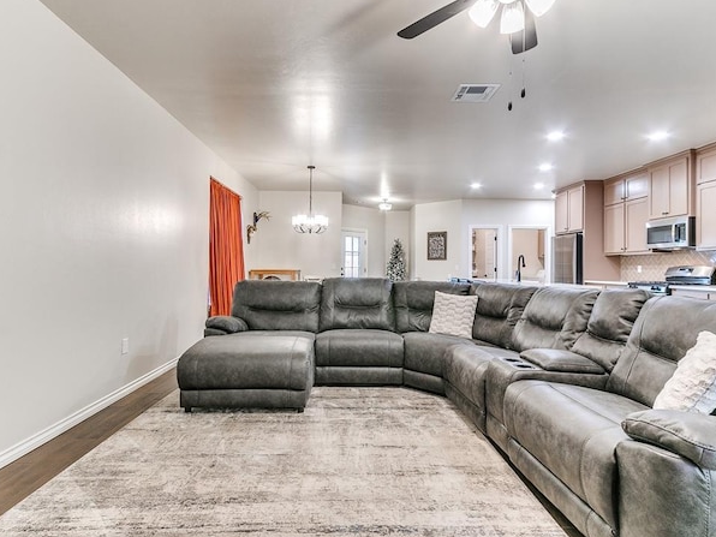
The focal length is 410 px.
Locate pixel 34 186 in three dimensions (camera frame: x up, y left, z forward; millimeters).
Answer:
(494, 1950, 2447)

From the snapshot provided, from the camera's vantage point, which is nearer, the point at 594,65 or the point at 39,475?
the point at 39,475

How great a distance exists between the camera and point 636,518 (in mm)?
1342

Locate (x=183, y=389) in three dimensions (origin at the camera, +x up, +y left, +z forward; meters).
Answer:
(-0.90, 1.30, 3.05)

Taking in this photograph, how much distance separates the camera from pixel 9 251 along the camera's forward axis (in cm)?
228

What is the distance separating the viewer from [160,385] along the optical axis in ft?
12.5

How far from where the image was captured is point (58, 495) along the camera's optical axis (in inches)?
78.0

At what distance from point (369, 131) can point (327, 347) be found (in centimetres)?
256

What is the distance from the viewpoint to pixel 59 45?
2.65 m

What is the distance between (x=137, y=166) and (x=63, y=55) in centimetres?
109

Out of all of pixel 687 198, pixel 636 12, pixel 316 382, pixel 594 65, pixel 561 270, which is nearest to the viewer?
pixel 636 12

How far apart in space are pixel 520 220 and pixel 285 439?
27.9 ft

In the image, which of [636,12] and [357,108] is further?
[357,108]

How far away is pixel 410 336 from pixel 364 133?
2.49m

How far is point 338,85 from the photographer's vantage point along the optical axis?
3.51 meters

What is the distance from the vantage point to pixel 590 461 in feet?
5.02

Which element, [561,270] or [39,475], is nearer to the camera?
[39,475]

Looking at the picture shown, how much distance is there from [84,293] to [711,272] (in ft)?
22.8

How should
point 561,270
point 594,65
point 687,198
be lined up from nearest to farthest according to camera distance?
point 594,65
point 687,198
point 561,270

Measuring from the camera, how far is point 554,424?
1.80 meters

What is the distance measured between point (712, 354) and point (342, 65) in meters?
2.90

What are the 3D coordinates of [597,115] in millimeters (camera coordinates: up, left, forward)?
(1586, -2487, 4185)

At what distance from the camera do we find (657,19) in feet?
8.27
